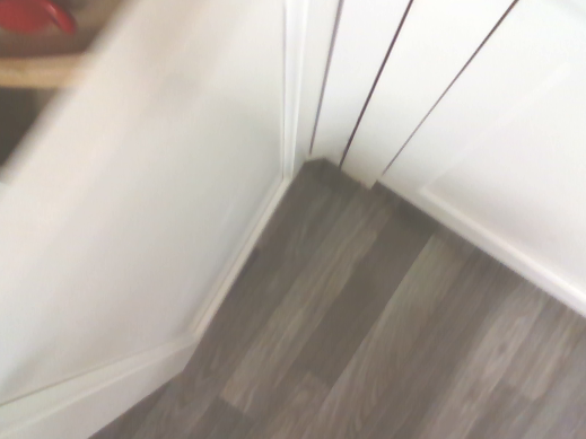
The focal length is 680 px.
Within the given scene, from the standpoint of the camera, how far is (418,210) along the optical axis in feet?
3.395

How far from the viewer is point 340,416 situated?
3.307 feet

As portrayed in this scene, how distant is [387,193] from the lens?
1.038 meters

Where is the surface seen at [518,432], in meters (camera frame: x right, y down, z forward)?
(0.331, 0.313, 1.013)

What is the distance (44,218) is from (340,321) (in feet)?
2.721

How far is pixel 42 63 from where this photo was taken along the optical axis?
575 millimetres

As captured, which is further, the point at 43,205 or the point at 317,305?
the point at 317,305

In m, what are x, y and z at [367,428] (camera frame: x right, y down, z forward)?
(0.109, 0.304, 1.008)

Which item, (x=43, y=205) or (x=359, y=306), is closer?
(x=43, y=205)

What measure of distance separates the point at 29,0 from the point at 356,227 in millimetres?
606

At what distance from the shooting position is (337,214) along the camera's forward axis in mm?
1032

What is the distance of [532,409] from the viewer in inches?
40.01

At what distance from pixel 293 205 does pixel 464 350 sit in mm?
333

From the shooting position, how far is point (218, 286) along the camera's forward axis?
89.1cm

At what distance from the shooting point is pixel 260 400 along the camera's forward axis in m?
1.006

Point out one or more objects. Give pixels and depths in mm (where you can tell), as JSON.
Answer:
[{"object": "white door panel", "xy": [152, 226]}, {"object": "grey plank floor", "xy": [400, 363], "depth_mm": 1016}]

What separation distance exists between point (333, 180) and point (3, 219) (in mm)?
838
